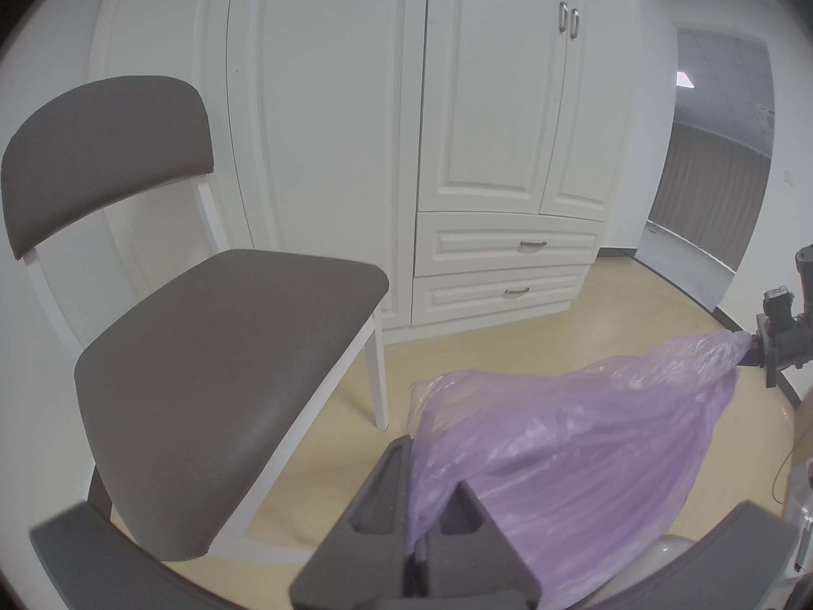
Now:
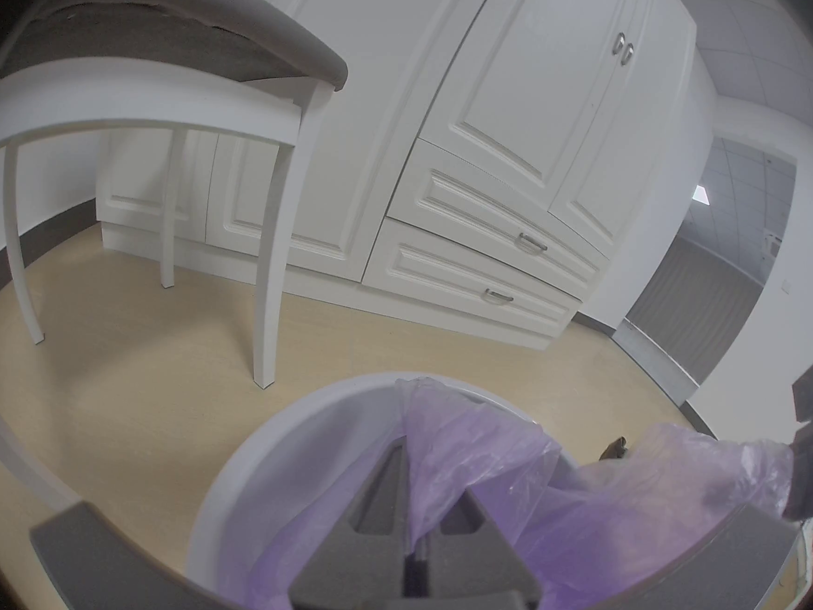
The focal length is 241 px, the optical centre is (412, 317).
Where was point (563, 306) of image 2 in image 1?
[574, 274]
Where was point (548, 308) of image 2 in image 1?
[561, 281]
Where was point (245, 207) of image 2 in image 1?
hidden
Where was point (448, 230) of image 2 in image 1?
[463, 266]
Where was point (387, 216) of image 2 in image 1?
[415, 276]
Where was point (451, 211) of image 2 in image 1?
[461, 252]
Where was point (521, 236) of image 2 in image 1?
[521, 244]
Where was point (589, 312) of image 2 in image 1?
[608, 244]
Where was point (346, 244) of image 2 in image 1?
[392, 305]
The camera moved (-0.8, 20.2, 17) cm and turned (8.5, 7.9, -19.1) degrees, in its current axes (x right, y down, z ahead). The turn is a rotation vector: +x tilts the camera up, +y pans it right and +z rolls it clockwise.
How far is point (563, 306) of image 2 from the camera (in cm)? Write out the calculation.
Same point in image 1: (574, 274)
Lens distortion: too large to triangulate
Depth by eye ≈ 79.4 cm
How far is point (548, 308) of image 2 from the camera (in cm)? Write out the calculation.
Same point in image 1: (561, 281)
Lens distortion: too large to triangulate
Depth by eye ≈ 78.3 cm
